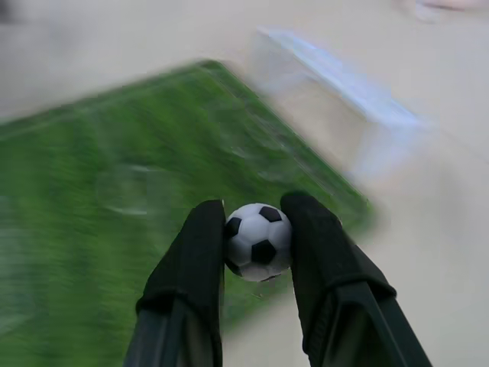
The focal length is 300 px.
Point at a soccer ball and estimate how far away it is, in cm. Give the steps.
Pixel: (258, 229)
Endpoints: (258, 203), (258, 280)
Size in pixels = 280 − 203 = 77 px
True size ≈ 2.2 cm
Depth = focal length × true size ÷ size in pixels = 300 × 2.2 ÷ 77 = 8.6 cm
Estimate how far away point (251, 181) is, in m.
0.200
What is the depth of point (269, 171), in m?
0.205
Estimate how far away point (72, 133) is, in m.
0.218
